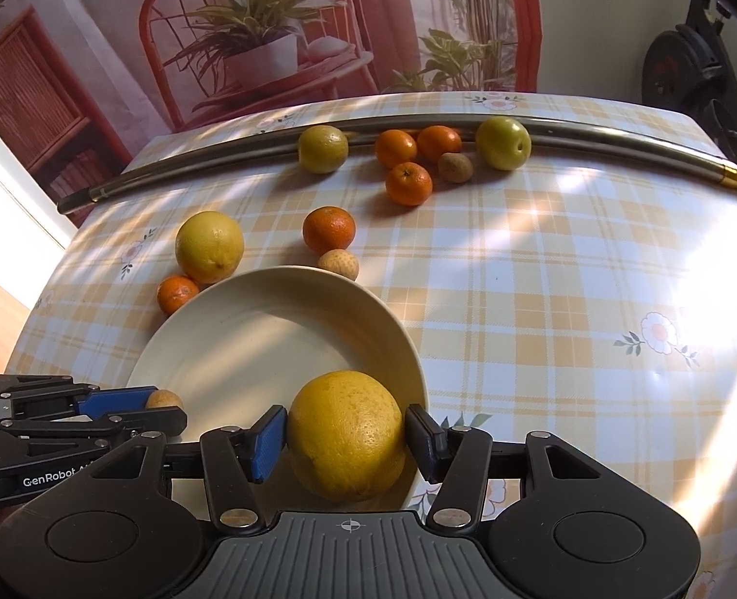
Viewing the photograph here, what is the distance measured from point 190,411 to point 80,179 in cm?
65.3

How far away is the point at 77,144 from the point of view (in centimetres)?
48.5

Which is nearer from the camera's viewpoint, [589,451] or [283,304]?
[589,451]

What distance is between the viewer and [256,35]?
51.7cm

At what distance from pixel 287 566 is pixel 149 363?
22.5 cm

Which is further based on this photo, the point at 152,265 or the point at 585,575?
the point at 152,265

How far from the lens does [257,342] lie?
0.233m

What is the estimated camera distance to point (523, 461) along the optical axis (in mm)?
82

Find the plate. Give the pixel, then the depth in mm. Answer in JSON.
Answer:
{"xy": [266, 338], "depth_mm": 234}

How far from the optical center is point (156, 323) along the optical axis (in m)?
0.270

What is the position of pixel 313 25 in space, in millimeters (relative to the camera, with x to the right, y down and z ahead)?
(-95, -534, 549)

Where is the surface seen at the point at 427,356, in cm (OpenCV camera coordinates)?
(3.5, 3.3, 20.9)

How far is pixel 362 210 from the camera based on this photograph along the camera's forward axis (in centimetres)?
29.1

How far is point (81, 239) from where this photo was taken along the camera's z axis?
39.9 cm

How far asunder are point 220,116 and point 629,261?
0.714 meters

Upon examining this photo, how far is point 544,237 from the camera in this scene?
0.791ft

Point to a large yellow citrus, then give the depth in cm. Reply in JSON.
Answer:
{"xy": [346, 434], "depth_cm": 11.8}

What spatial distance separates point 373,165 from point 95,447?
0.309m

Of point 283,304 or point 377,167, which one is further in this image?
point 377,167
